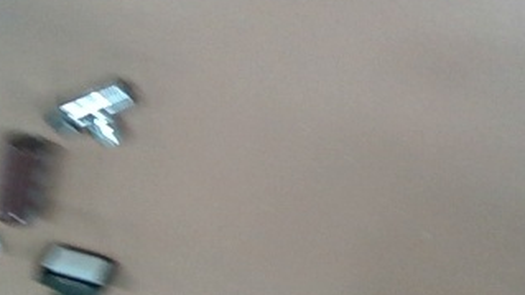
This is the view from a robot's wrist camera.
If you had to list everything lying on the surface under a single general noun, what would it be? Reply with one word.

Objects

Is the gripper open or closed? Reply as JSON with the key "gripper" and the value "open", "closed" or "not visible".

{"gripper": "not visible"}

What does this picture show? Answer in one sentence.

A blurry view of a plain beige-brown surface with a shiny silvery item, a dark reddish-brown item and a dark item with a pale top near the left side.

